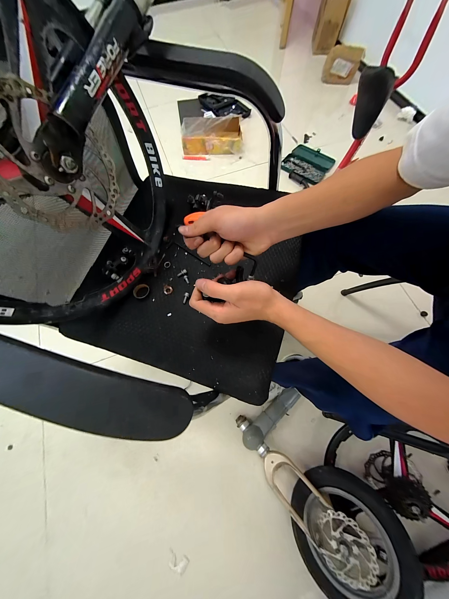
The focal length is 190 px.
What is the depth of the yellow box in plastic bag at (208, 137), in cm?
115.5
